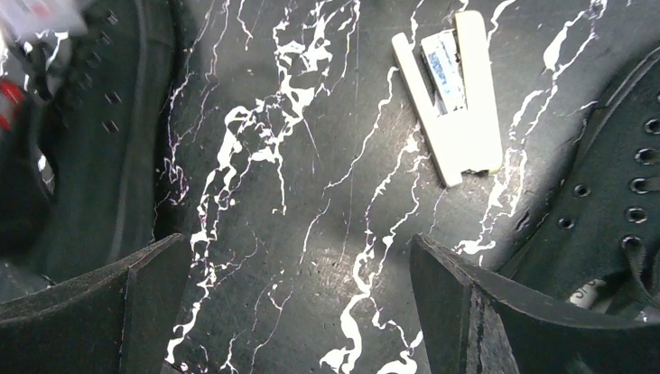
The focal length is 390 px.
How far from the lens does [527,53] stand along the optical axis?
264 millimetres

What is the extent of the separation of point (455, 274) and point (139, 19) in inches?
11.23

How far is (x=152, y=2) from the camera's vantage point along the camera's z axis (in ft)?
0.951

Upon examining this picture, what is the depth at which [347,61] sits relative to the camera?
0.289m

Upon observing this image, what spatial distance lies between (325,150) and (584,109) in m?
0.173

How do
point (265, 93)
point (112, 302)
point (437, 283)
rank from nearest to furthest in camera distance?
point (112, 302)
point (437, 283)
point (265, 93)

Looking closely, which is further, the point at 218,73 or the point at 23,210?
the point at 218,73

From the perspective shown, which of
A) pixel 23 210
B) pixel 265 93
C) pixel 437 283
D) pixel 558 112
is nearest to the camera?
pixel 437 283

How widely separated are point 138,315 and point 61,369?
31 mm

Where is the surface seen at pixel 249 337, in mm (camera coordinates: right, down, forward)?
(-63, 118, 302)

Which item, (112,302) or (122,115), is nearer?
(112,302)

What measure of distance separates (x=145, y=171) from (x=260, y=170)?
83 mm

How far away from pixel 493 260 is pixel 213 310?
0.214 m

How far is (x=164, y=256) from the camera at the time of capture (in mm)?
121

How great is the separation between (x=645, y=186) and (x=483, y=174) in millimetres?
87

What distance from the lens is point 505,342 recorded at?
0.075 m

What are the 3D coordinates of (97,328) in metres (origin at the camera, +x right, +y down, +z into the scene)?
(-0.051, 0.031, 0.082)

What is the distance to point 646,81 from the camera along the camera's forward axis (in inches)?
8.59

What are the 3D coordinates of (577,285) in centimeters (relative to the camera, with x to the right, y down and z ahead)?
(12.8, 5.1, 20.4)

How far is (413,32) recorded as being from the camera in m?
0.279

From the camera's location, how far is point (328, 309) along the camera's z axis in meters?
0.289

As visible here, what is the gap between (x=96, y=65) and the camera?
0.281m

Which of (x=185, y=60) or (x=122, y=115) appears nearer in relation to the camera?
(x=122, y=115)
